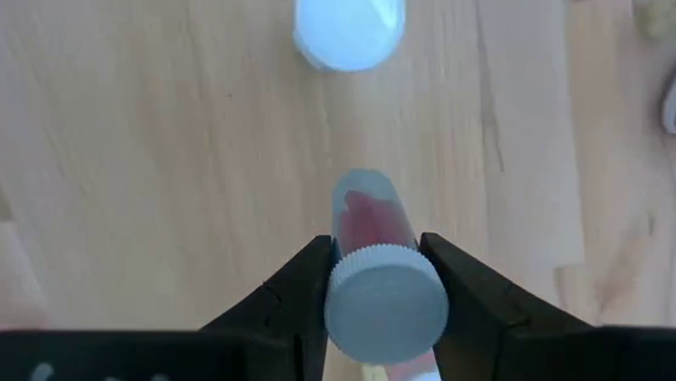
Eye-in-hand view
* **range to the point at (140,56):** 14 cm
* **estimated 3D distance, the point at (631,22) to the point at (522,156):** 9 cm
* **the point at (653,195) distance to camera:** 24 cm
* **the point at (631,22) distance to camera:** 21 cm
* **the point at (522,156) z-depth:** 22 cm
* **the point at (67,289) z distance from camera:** 17 cm
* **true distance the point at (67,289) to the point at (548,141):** 25 cm
